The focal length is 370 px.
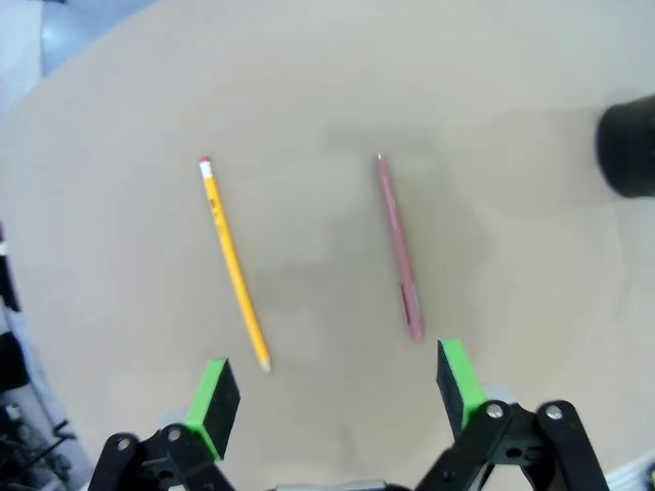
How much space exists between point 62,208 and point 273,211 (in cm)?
23.3

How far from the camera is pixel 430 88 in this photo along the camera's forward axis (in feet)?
0.841

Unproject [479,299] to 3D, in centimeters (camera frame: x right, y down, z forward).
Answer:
(11.7, 3.6, 27.4)

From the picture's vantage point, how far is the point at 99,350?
32.7 cm

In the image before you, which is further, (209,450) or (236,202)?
(236,202)

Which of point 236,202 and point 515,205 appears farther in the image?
point 236,202

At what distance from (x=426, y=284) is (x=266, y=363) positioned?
0.477ft

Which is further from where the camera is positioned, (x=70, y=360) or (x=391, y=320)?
(x=70, y=360)

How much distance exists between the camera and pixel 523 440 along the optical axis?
8.5 centimetres

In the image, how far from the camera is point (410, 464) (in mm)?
303

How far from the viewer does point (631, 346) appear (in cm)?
26.0

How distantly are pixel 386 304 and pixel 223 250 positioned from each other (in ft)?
0.449

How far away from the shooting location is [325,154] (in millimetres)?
273

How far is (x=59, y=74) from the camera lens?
11.49 inches

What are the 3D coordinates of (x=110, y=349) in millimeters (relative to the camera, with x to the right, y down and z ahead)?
(-225, 98, 325)

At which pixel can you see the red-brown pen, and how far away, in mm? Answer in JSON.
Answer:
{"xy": [398, 250], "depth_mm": 273}

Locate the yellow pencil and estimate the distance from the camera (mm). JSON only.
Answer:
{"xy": [232, 264], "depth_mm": 288}

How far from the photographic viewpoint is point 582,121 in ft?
0.794

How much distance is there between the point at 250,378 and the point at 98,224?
0.204 m
